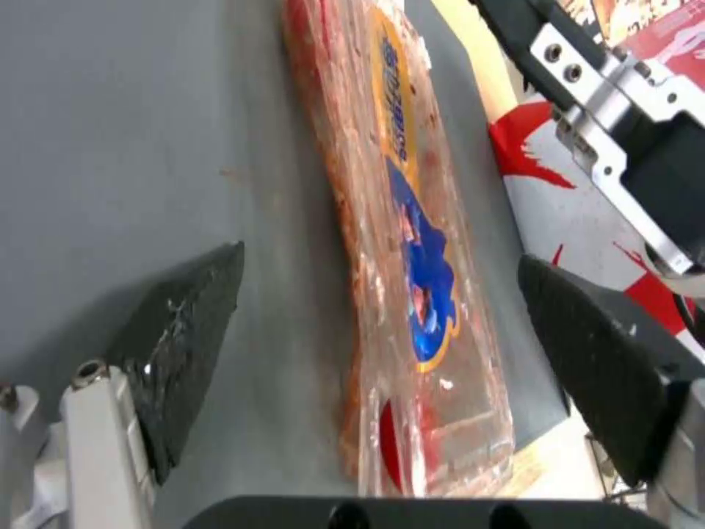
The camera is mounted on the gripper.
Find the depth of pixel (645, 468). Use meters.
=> 0.078 meters
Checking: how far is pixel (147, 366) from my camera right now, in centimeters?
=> 7.3 centimeters
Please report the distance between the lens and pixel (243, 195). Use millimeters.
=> 136 millimeters
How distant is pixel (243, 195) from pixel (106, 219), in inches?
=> 1.9 inches
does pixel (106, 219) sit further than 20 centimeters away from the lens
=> nope
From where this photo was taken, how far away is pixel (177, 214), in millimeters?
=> 113 millimeters
